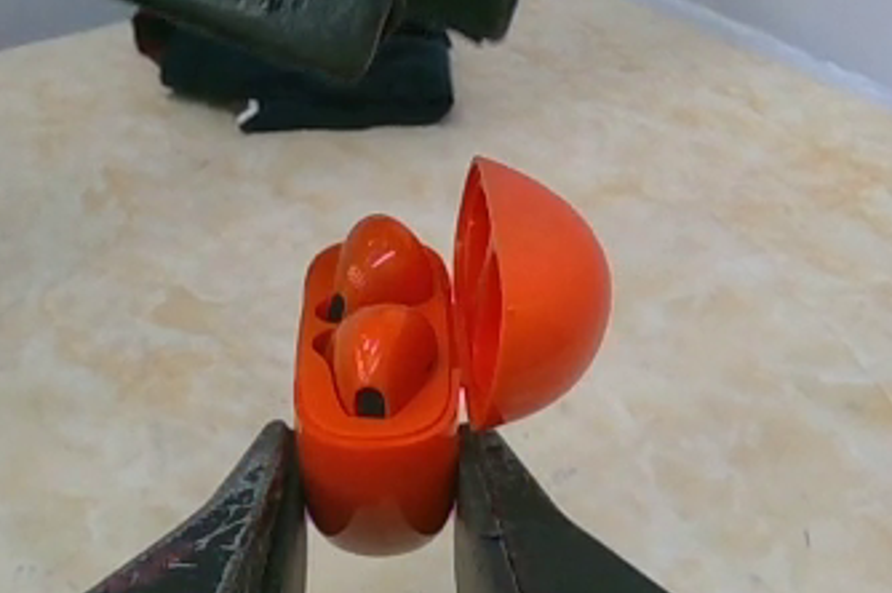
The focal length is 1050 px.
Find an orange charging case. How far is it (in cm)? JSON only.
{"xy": [503, 335], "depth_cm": 11.7}
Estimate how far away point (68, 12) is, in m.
0.769
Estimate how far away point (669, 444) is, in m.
0.417
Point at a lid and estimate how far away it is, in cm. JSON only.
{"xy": [532, 276], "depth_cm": 12.1}
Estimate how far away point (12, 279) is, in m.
0.492
